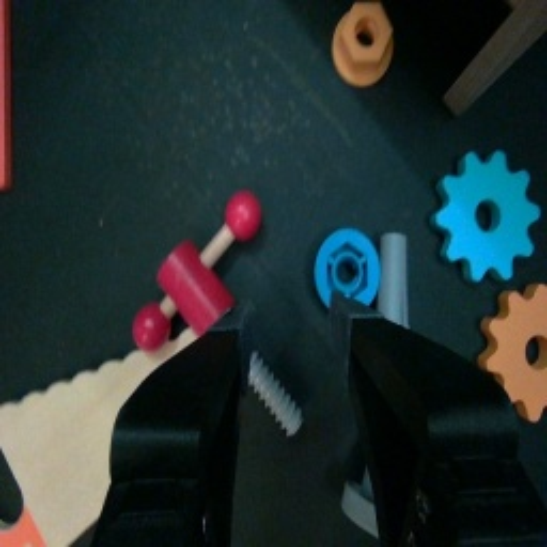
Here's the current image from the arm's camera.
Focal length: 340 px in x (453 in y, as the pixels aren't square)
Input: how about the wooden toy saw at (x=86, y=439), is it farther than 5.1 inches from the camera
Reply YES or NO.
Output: YES
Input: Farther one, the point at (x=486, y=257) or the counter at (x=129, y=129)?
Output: the counter at (x=129, y=129)
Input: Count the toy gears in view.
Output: Two gears.
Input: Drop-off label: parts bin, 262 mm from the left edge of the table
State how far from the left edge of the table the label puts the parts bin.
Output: 262 mm
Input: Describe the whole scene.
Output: Colorful toy tool parts are scattered over a dark surface, seen from above. Two black gripper fingers reach in from the bottom, with a grey threaded screw visible between them. A pale wooden piece with a scalloped edge lies at the lower left, and gears sit on the right.
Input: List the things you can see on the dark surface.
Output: There is a red toy mallet or clamp-like piece, a wooden saw, a blue nut, an orange nut, a blue gear, an orange gear, a grey screw and some other grey pieces.
